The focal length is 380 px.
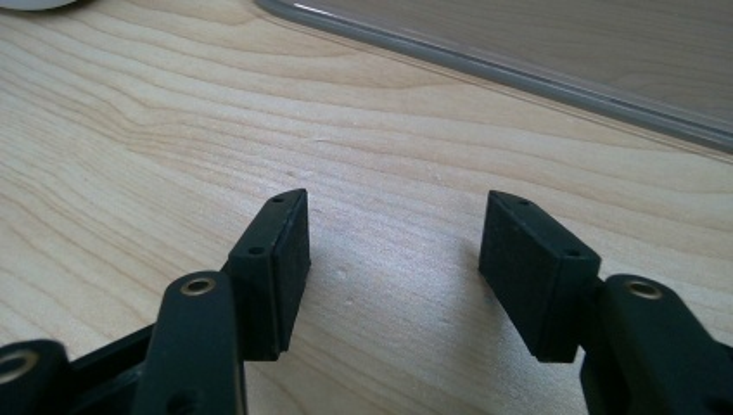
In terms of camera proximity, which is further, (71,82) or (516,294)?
(71,82)

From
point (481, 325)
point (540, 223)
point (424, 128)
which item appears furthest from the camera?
point (424, 128)

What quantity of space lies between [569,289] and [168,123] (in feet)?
0.448

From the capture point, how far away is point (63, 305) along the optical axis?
0.105 meters

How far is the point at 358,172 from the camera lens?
0.128 meters

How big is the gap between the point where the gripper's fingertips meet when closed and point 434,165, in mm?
31

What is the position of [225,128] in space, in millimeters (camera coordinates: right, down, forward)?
(-51, -28, 136)

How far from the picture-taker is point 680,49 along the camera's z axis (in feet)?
0.526

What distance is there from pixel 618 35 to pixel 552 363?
14.7cm

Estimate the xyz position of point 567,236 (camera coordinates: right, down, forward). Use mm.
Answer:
(39, 6, 73)

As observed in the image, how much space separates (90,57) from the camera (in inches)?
6.04

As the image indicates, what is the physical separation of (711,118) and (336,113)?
0.467ft

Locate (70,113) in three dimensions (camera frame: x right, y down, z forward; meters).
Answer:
(-0.110, -0.035, 0.139)

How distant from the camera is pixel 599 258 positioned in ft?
0.215

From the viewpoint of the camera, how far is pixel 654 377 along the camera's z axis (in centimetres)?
4.6

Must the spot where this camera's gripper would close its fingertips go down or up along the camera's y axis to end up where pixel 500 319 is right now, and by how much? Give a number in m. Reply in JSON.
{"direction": "down", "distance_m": 0.025}

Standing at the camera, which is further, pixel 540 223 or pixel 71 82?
pixel 71 82

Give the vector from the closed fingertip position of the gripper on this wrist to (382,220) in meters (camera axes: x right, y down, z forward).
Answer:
(-0.003, -0.002, 0.006)

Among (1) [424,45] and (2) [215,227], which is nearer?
(2) [215,227]

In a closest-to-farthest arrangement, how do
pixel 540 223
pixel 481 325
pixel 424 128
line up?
pixel 540 223 → pixel 481 325 → pixel 424 128

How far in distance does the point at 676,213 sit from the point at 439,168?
7.8cm

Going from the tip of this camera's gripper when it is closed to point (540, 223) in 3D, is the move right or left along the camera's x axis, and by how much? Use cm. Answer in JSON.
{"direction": "right", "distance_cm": 2.8}

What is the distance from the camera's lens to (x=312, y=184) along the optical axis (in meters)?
0.125

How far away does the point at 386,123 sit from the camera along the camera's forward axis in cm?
13.8

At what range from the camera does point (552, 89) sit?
0.485ft

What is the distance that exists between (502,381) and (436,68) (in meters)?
0.116

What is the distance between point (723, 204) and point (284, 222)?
0.469ft
